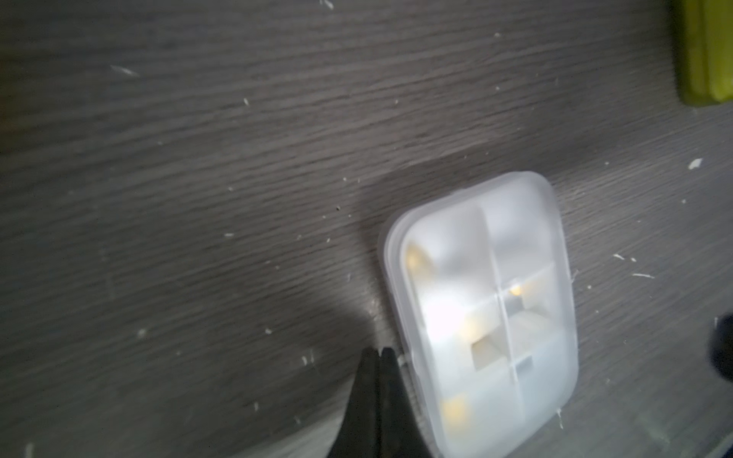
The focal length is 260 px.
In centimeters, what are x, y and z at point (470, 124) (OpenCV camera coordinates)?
(3.9, -3.6, 10.3)

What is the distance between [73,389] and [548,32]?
8.05 inches

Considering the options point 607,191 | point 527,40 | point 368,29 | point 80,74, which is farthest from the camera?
point 607,191

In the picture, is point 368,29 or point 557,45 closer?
point 368,29

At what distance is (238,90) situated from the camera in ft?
0.25

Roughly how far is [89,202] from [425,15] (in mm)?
118

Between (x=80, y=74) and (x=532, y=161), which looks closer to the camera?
(x=80, y=74)

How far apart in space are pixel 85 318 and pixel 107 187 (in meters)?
0.04

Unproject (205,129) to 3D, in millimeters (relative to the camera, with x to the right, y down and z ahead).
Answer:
(-49, -25, 76)

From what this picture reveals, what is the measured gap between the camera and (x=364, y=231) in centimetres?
9.4

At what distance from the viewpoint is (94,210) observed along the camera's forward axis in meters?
0.07

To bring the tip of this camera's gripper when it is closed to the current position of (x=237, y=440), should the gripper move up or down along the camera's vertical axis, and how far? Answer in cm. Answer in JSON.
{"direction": "down", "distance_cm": 2.0}

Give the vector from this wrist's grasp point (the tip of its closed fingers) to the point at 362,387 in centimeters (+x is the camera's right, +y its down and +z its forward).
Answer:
(-0.3, -0.5, -2.1)

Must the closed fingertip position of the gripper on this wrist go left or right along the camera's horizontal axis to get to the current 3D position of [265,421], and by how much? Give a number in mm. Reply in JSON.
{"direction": "left", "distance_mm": 38}

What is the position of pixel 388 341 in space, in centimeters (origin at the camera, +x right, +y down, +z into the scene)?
(0.6, 4.5, 10.2)

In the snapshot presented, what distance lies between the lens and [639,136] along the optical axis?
0.14 metres

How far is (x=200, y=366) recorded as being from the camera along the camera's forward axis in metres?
0.08

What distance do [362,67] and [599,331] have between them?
0.18m

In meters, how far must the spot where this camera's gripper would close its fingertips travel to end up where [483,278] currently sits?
0.05

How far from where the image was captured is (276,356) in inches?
3.50

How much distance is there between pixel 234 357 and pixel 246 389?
0.01 meters

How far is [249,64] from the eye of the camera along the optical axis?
0.254 ft

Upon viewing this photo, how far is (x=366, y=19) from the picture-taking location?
8.6 cm

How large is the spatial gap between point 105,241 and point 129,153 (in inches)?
0.94

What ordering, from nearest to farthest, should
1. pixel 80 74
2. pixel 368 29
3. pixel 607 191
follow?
pixel 80 74 < pixel 368 29 < pixel 607 191

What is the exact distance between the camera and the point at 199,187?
77mm

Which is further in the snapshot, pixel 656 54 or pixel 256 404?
pixel 656 54
